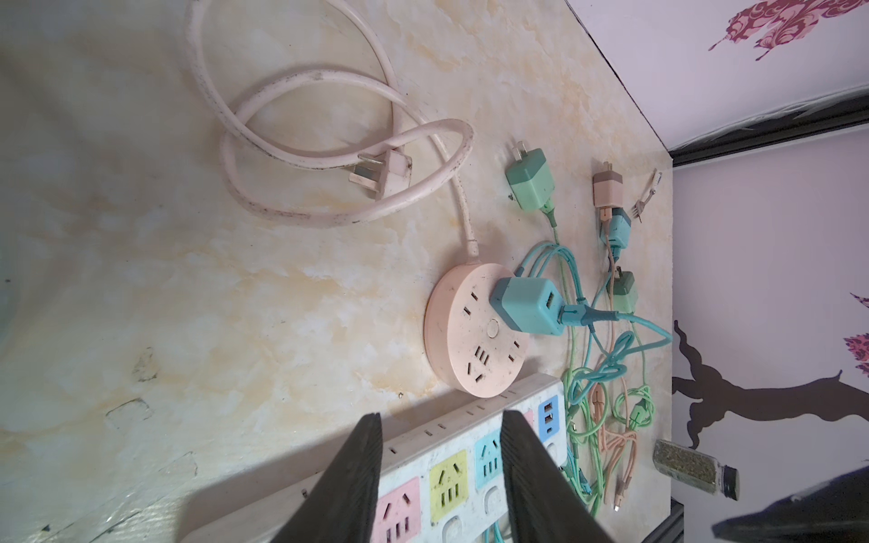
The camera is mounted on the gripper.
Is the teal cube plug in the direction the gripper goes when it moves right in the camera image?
yes

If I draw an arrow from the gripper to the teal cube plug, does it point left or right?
right

